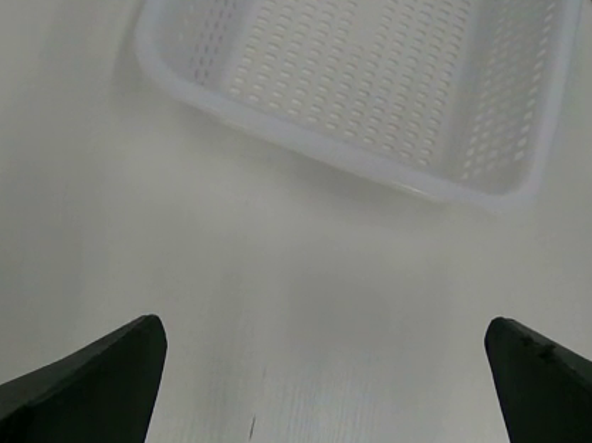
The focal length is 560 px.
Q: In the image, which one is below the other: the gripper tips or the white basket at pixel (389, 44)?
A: the gripper tips
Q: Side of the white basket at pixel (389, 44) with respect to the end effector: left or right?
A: right
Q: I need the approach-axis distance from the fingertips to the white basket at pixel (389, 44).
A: about 351 millimetres
